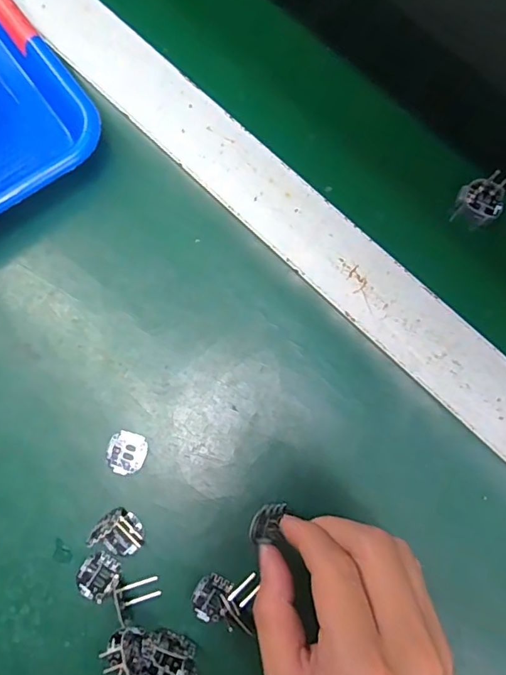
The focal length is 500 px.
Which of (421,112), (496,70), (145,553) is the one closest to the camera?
(145,553)

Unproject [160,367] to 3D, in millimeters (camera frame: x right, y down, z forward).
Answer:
(-57, 18, 306)

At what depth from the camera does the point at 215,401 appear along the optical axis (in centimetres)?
30.2

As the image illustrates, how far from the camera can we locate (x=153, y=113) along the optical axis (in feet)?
1.123

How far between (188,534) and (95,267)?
0.174m

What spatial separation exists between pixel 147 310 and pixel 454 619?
253 millimetres

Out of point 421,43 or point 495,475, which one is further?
point 421,43

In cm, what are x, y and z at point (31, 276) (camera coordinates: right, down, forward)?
(-14.1, -3.9, 31.4)

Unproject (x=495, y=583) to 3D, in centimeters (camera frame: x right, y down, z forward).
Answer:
(13.8, 14.0, 28.8)

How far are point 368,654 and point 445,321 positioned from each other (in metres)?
0.198

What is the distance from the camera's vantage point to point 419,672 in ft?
0.621

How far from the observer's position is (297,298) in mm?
315

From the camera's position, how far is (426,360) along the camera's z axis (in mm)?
311

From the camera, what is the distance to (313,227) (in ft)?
1.070

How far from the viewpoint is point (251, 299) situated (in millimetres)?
314

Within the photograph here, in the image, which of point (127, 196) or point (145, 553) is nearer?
point (145, 553)

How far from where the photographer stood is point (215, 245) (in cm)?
32.3

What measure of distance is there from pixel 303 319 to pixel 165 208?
117 millimetres

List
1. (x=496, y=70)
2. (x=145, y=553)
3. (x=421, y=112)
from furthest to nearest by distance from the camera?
(x=421, y=112), (x=496, y=70), (x=145, y=553)

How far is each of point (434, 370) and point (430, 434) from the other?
39 mm

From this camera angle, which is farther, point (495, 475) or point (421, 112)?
point (421, 112)

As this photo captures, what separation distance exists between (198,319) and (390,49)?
1.673ft

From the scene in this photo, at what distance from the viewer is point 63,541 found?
0.283 m
